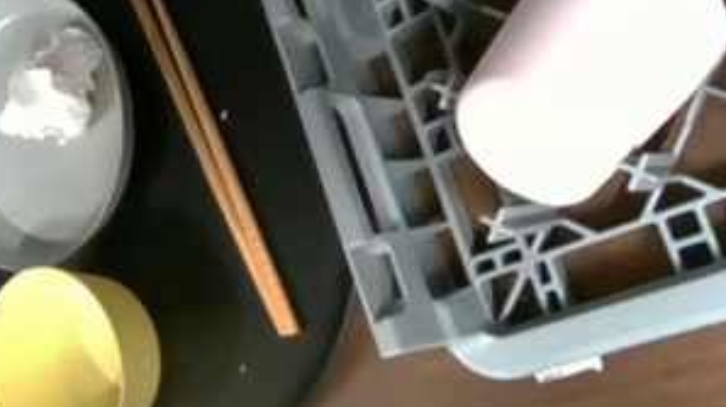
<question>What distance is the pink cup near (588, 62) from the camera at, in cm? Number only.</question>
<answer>27</answer>
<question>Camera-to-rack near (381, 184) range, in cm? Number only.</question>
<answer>34</answer>
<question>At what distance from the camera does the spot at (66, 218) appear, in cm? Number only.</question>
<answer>52</answer>
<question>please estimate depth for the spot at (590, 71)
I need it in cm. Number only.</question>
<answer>26</answer>
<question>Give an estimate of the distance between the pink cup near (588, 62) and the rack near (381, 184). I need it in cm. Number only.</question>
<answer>11</answer>
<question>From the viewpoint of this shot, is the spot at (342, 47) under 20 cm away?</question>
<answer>No</answer>
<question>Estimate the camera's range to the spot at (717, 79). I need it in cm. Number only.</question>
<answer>33</answer>
